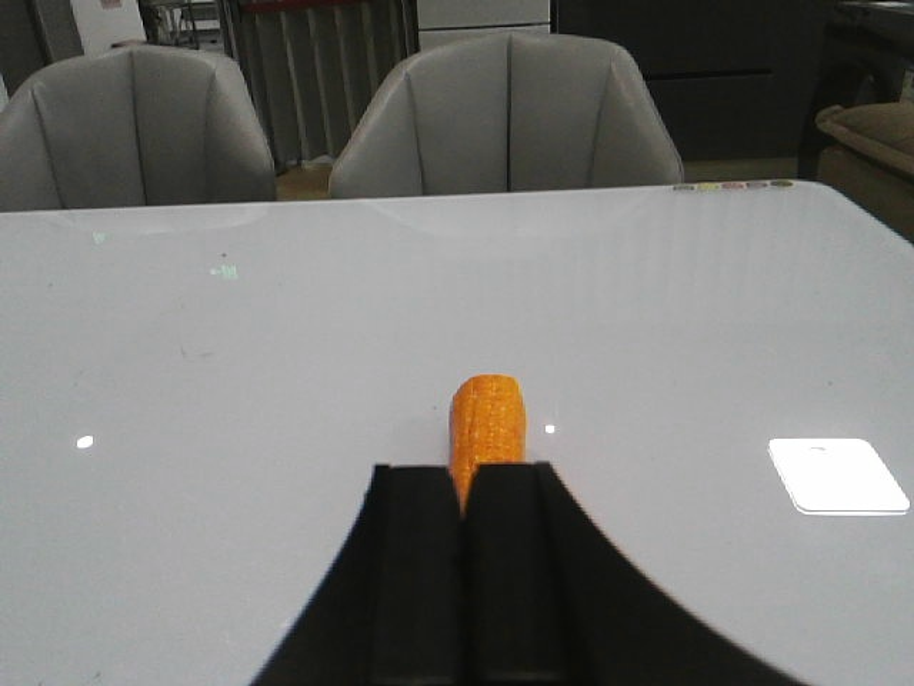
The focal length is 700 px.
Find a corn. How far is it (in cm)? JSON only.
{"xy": [487, 406], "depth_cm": 38.0}
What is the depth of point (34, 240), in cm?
81.9
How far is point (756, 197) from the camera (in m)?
0.814
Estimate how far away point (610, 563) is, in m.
0.091
